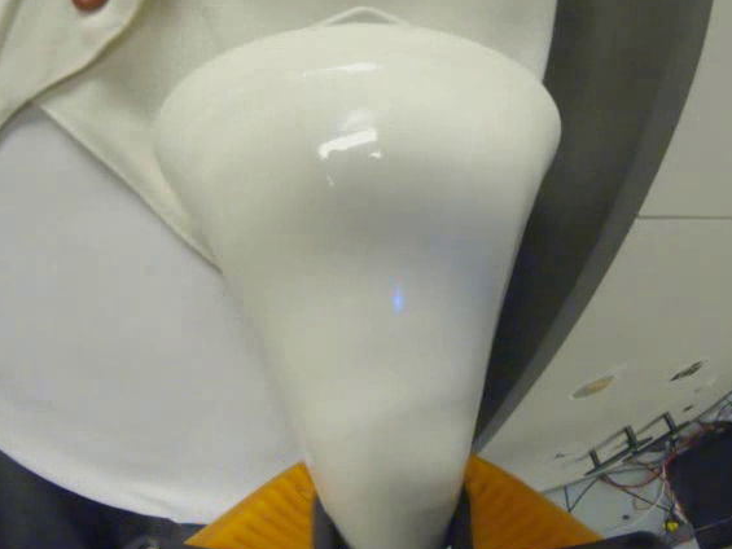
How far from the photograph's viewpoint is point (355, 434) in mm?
96

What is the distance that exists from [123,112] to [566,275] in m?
0.18

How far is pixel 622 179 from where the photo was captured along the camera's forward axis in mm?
127

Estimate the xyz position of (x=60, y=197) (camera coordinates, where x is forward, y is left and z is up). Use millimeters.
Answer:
(113, 103, 30)

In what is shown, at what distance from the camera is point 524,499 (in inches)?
3.85

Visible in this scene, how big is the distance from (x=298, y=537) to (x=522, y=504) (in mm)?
61

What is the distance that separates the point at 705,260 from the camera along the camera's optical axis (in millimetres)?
169

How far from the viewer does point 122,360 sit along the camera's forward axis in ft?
0.54

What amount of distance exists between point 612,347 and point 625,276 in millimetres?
80

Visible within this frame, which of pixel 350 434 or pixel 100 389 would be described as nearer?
pixel 350 434

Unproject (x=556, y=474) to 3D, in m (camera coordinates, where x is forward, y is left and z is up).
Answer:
(0.562, -0.301, -0.372)

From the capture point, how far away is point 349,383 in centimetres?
9.6

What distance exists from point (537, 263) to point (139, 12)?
19.0 centimetres

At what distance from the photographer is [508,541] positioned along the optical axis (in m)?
0.08

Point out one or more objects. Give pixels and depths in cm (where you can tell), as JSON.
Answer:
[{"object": "white panel", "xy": [78, 317], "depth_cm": 14.7}, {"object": "steamer", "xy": [363, 227]}, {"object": "dark board", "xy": [616, 97], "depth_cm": 11.6}]

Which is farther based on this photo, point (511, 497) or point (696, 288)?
point (696, 288)

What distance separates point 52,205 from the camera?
11.4 centimetres
